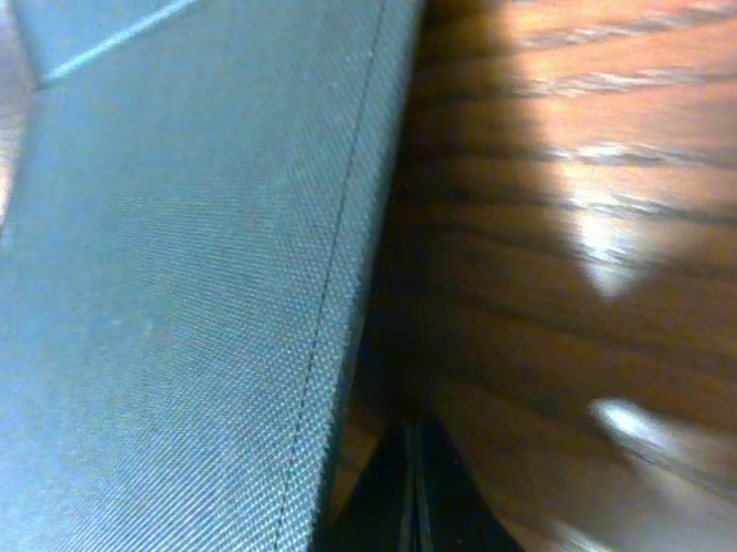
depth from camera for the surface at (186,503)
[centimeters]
8.3cm.
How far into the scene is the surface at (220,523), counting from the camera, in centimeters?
7.7cm.
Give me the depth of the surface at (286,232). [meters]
0.081m.
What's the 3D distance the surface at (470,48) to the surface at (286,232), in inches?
1.5in.
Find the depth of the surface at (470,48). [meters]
0.067m.
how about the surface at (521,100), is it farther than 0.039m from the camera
Yes.
